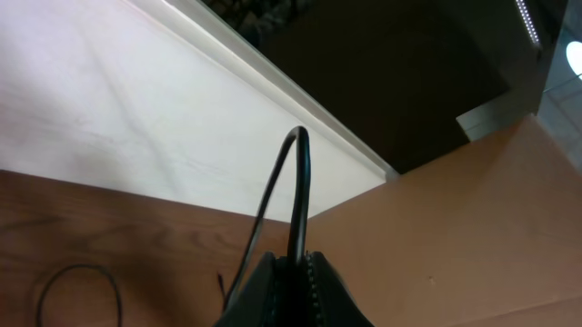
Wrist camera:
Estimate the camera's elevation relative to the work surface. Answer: about 52 cm
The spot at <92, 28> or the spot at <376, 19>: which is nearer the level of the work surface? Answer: the spot at <92, 28>
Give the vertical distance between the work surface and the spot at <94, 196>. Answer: about 0 cm
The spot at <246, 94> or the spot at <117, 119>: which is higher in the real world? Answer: the spot at <246, 94>
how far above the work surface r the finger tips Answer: about 47 cm
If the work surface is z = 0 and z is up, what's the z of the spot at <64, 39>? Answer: about 27 cm
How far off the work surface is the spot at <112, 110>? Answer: about 20 cm
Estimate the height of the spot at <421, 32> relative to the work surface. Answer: about 61 cm
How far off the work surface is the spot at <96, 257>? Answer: about 0 cm
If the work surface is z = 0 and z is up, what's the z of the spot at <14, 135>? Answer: about 9 cm
